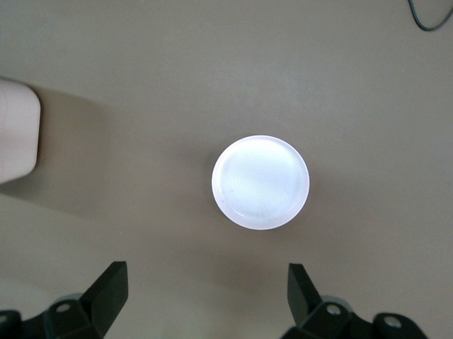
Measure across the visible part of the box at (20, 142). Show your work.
Physical span ≈ 18.7 cm
Edges: (20, 83), (20, 177)
Span in pixels = 177 − 83 = 94 px
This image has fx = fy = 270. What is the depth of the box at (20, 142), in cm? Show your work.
Distance from the camera = focal length × physical span ÷ span in pixels = 270 × 18.7 ÷ 94 = 53.7 cm
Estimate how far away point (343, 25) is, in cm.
47.2
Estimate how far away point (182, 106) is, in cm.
53.4
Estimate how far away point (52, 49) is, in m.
0.547
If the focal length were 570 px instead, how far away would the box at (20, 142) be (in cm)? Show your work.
Distance from the camera = focal length × physical span ÷ span in pixels = 570 × 18.7 ÷ 94 = 113.4 cm
